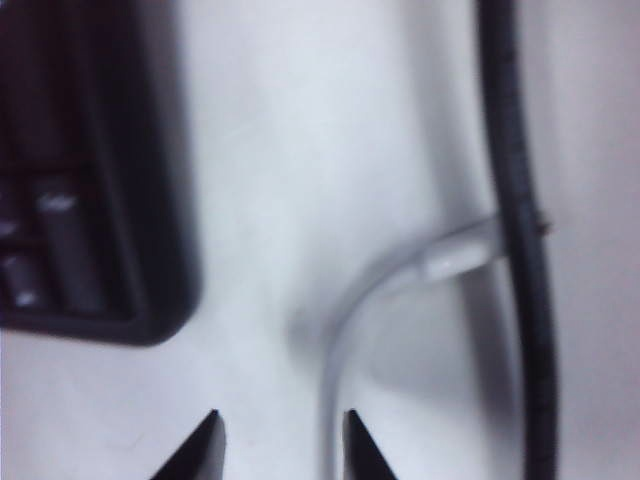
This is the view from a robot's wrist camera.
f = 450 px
Query: Please tell me the depth of the surface at (322, 404) as seen from the camera.
[A] 12.2 cm [B] 58.8 cm [C] 26.7 cm
Result: [A]
Query: How far is the surface at (572, 203) from where the picture was taken?
[A] 8.9 cm [B] 15.7 cm
Result: [A]
Query: Would you say the surface at (346, 155) sits under 20 cm away from the camera?
[A] No [B] Yes
Result: [B]
Query: depth of the surface at (418, 164)
[A] 6.3 cm [B] 9.8 cm
Result: [B]
Query: Tell me the distance between the surface at (383, 422) and the surface at (356, 327).
[A] 2.6 cm [B] 4.4 cm [C] 7.3 cm
Result: [A]
Query: distance from camera to the surface at (356, 327)?
[A] 16.3 cm [B] 23.5 cm [C] 11.3 cm
Result: [C]
Query: what depth is the surface at (383, 422) at
[A] 17.7 cm [B] 11.6 cm
Result: [B]
Query: What depth would a depth sensor at the camera report for the surface at (142, 203)?
[A] 10.9 cm [B] 17.1 cm [C] 4.4 cm [D] 6.9 cm
Result: [A]
